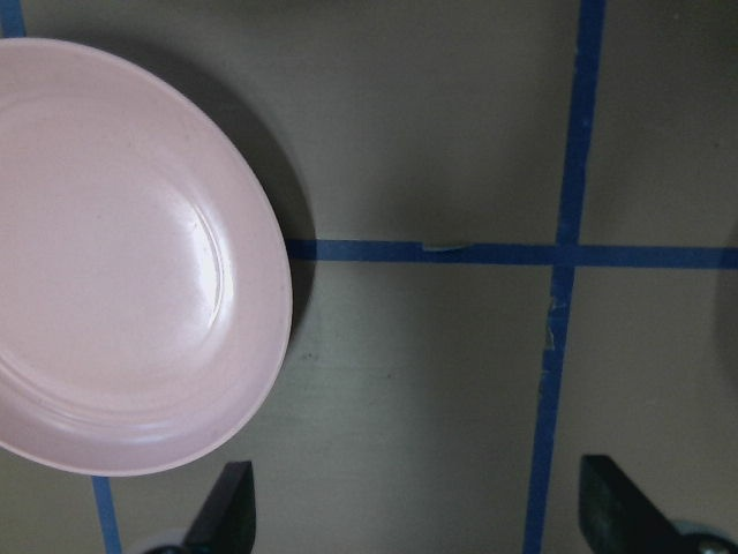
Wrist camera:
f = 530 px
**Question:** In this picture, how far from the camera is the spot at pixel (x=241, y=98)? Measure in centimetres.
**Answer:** Around 23.0cm

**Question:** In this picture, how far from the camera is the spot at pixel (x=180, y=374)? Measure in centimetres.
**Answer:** Around 27.0cm

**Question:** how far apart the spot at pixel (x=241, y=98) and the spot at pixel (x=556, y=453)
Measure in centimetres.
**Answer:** Around 22.8cm

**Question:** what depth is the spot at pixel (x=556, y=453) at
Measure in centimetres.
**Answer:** Around 27.3cm

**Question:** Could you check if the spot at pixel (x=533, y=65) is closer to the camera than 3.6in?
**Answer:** No

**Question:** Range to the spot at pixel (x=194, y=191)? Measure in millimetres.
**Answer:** Around 239mm

